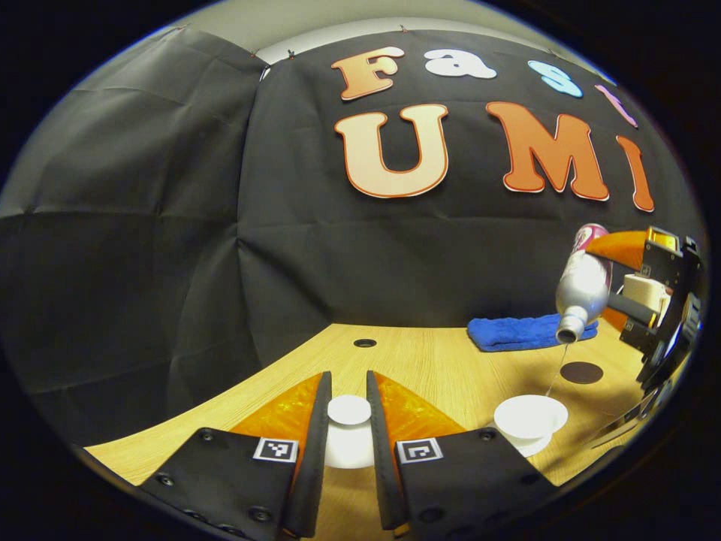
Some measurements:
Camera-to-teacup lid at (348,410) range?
3.8 inches.
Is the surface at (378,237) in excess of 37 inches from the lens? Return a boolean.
False
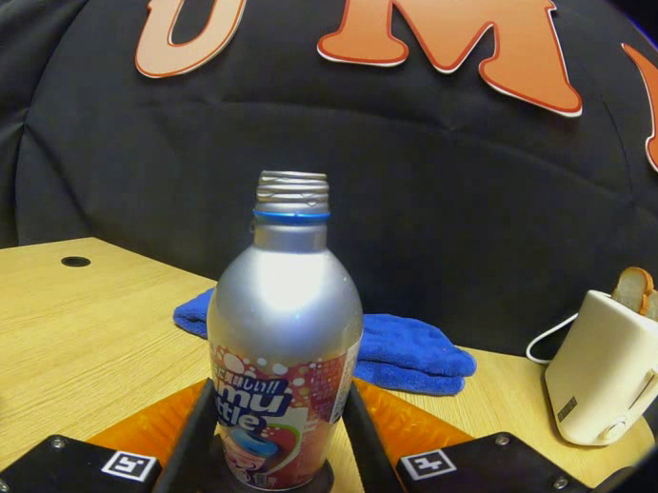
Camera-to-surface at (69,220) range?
20.1 inches.
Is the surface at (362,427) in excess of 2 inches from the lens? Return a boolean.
True
